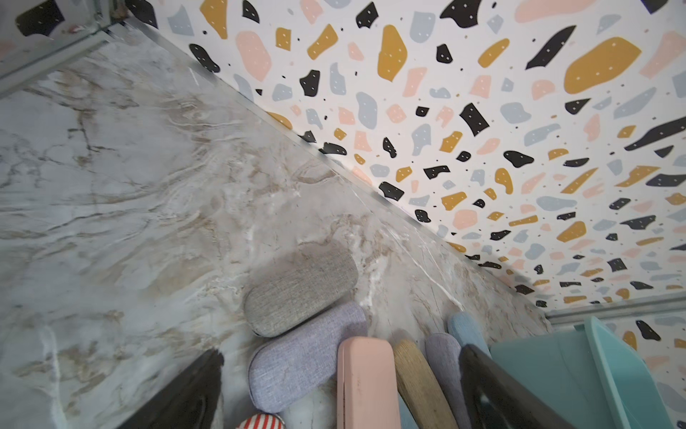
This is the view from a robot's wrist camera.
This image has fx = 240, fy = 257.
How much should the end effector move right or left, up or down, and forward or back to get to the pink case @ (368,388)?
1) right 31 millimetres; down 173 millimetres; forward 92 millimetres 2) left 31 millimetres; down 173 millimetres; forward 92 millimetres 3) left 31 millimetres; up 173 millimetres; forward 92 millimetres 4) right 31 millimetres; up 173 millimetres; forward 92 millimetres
1) right 31 millimetres; down 173 millimetres; forward 92 millimetres

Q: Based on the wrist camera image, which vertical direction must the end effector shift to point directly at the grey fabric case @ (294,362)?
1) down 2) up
1) down

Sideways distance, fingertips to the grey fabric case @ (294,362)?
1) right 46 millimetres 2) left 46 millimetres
2) left 46 millimetres

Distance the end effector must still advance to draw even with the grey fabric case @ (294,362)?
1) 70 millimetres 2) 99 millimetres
2) 99 millimetres

